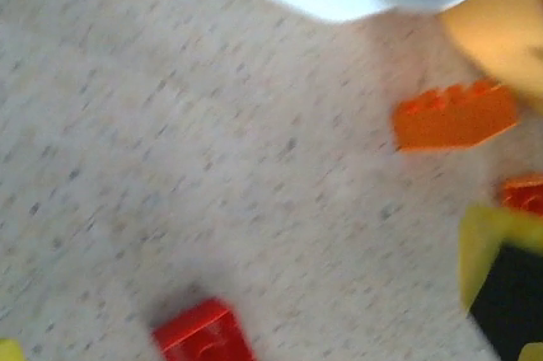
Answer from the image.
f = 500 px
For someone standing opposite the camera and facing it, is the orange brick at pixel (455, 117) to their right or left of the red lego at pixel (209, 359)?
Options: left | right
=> left
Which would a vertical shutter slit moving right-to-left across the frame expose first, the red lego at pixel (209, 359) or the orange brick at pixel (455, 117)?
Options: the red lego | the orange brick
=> the orange brick
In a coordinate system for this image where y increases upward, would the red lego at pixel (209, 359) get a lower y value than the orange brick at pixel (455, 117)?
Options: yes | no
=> yes
